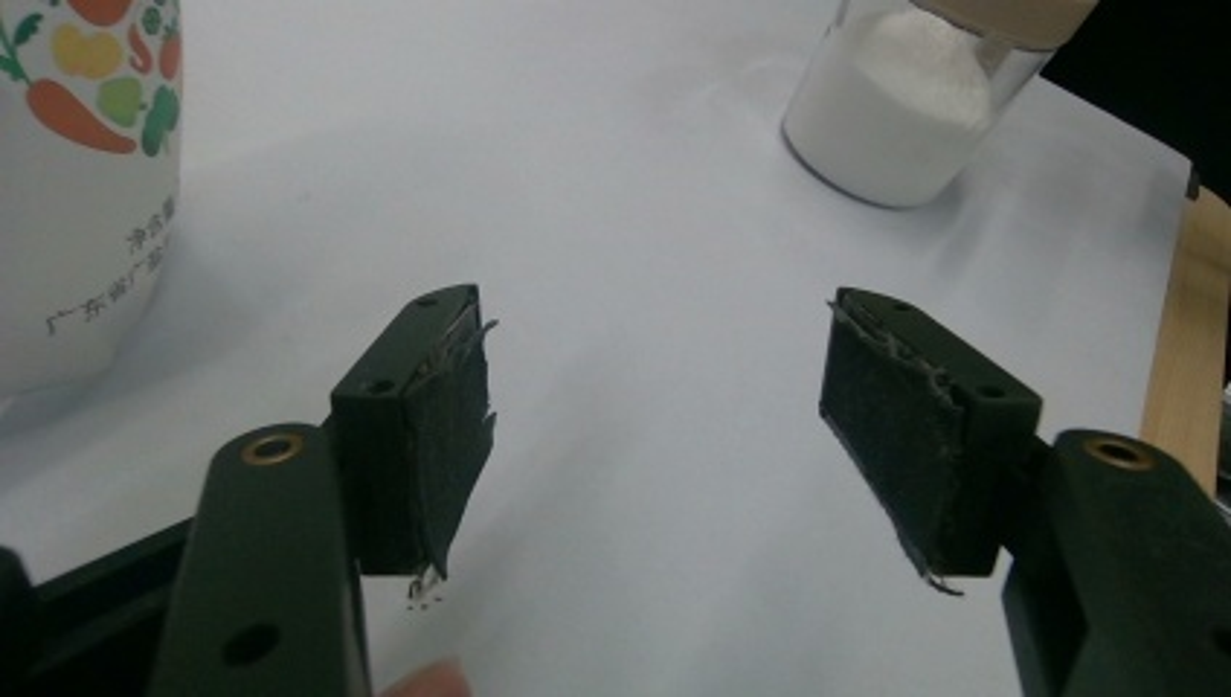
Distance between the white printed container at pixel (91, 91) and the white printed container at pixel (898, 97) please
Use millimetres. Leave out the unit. 243
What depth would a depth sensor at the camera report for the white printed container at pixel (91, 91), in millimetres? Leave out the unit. 109
